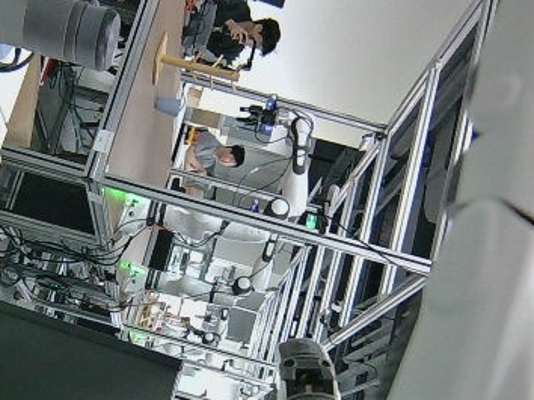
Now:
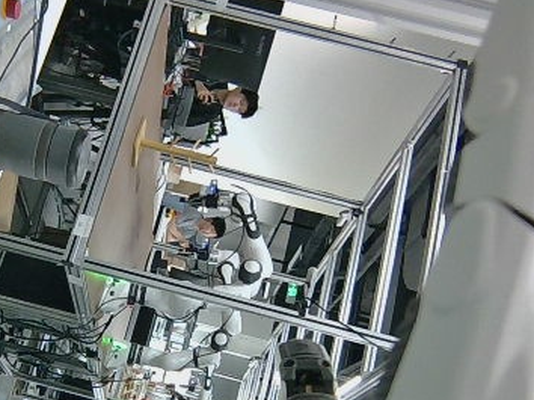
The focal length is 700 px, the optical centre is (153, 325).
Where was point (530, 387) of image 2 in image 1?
on the gripper
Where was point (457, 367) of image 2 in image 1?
on the gripper
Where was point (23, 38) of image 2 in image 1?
out of view
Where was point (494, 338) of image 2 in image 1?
on the gripper
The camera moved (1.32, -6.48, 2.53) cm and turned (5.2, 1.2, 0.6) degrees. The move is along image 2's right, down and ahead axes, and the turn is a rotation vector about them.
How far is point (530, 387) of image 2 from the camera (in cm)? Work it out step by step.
In image 1: it moves with the camera, so can't triangulate
Depth by eye ≈ 7.4 cm
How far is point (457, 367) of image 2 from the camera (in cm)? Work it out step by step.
In image 1: it moves with the camera, so can't triangulate
Depth by eye ≈ 7.7 cm
